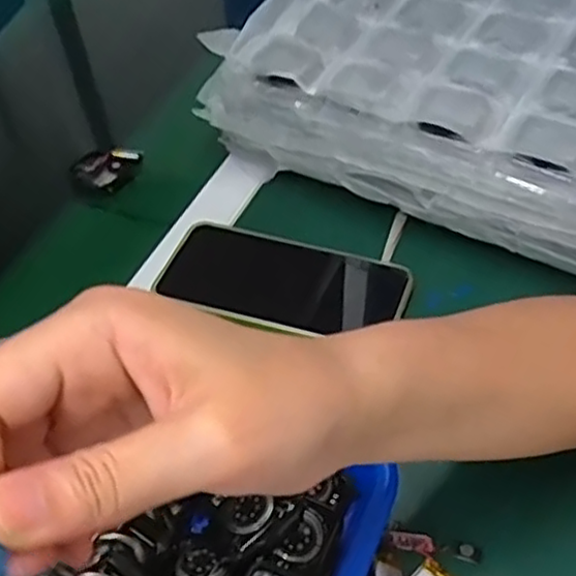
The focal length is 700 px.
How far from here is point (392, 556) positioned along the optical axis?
0.33 metres

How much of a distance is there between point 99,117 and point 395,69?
59.5 centimetres

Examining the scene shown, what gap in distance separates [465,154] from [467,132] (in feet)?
0.04

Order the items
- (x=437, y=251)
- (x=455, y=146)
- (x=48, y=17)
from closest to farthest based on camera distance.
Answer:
(x=455, y=146) < (x=437, y=251) < (x=48, y=17)

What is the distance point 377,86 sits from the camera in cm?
48.1

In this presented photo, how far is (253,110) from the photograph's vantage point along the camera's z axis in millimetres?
510

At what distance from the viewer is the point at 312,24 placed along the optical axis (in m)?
0.53

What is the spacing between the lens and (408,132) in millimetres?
454

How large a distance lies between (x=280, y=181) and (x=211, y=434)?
0.39 metres

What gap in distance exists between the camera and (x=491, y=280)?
1.558 ft

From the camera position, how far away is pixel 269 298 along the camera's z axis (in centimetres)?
52.6

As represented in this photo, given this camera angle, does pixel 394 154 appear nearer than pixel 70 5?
Yes

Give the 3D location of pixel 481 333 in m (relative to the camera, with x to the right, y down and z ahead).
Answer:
(0.077, 0.018, 0.271)

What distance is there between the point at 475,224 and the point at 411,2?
19.5 cm

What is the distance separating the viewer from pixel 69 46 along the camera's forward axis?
3.051 ft

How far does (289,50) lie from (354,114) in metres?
0.08

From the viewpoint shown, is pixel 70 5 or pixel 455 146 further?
pixel 70 5

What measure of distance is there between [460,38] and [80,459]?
43.3cm

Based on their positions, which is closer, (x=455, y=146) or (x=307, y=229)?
(x=455, y=146)

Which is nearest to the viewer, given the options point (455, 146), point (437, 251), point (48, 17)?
point (455, 146)

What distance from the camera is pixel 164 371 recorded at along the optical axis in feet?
0.60

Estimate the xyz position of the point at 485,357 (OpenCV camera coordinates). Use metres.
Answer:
(0.076, 0.027, 0.261)

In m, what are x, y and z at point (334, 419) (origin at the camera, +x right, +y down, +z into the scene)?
(0.013, 0.037, 0.193)
